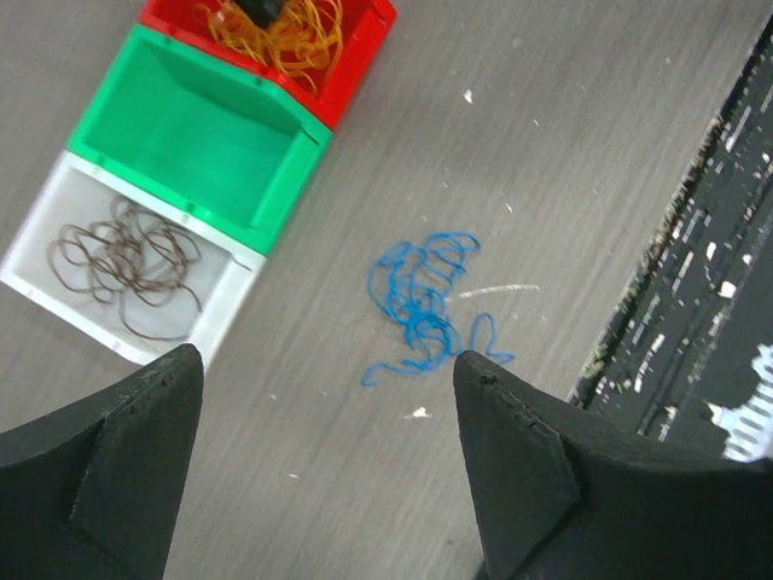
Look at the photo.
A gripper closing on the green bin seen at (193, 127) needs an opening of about 4.7 inches.
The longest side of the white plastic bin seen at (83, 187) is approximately 7.3 inches.
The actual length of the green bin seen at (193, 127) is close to 7.3 inches.
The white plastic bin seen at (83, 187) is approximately 4.8 inches in width.
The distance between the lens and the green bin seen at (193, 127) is 19.5 inches.
